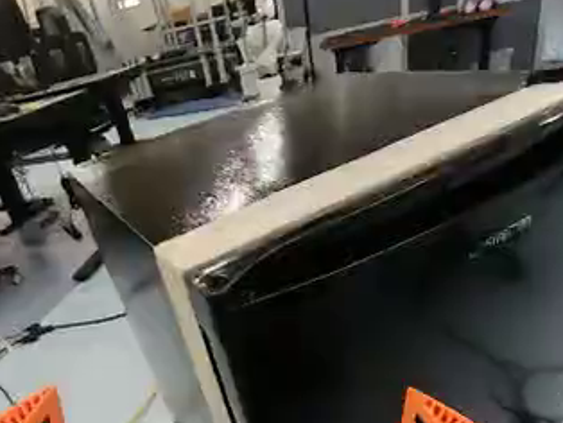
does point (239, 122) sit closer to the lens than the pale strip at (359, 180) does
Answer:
No.
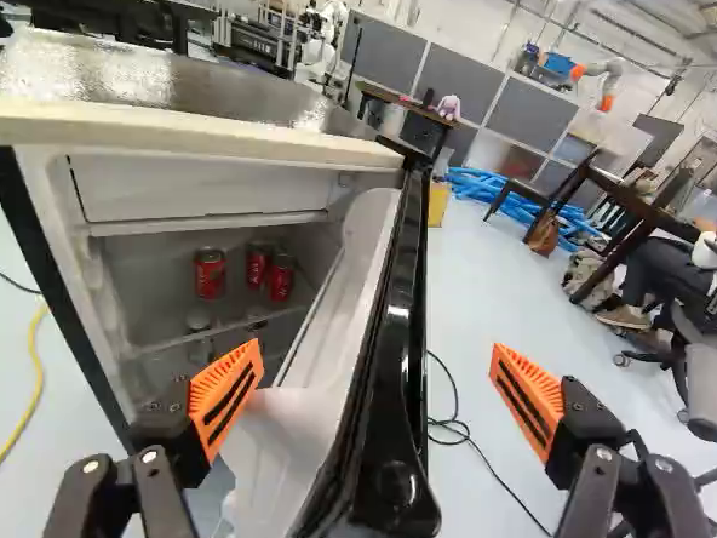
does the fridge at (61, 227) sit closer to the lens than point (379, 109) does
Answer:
Yes.
